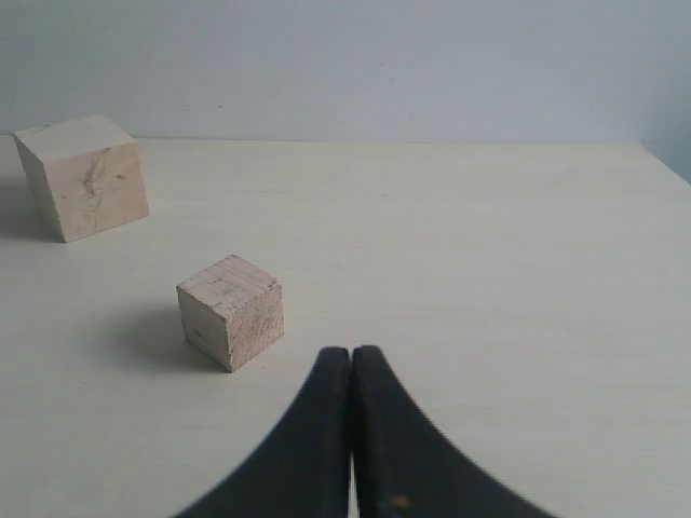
the medium pale bare-wood cube seen at x=80, y=162 lateral side relative to the gripper: left
the medium pale bare-wood cube seen at x=80, y=162 along-axis offset from the jaw tips (cm): 34.7
